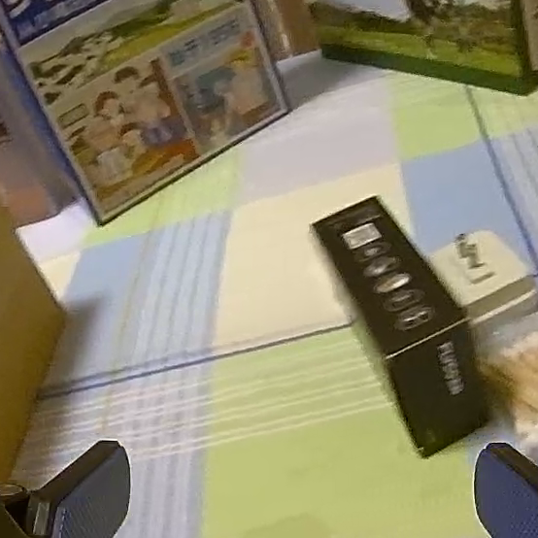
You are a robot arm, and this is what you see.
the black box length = 14.7 cm
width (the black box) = 4.6 cm
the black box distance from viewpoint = 33.8 cm
